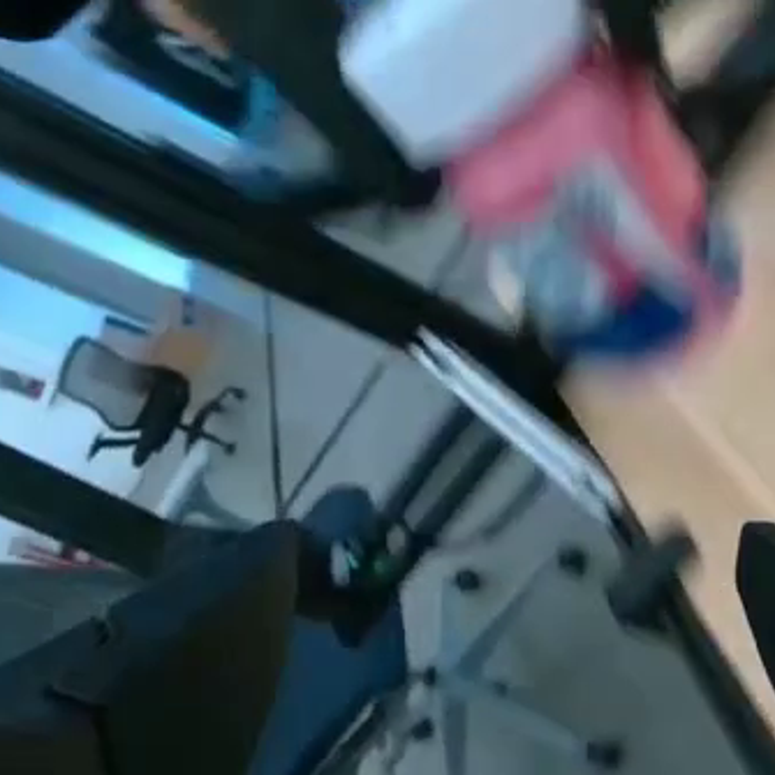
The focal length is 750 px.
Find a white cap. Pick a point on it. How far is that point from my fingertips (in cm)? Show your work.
Where the fingertips would meet: at (525, 548), depth ≈ 10.9 cm
White cap: at (452, 61), depth ≈ 10.7 cm
Ahead = object depth − fingertip depth = 10.7 − 10.9 = -0.2 cm
Right of the fingertips ≈ -1.1 cm
Down from the fingertips ≈ -7.0 cm
Total distance = √(ahead² + right² + down²) = √((-0.2)² + (-1.1)² + (-7.0)²) = 7.1 cm
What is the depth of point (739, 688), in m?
0.338
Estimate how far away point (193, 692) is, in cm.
7.3
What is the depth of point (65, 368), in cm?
417.4
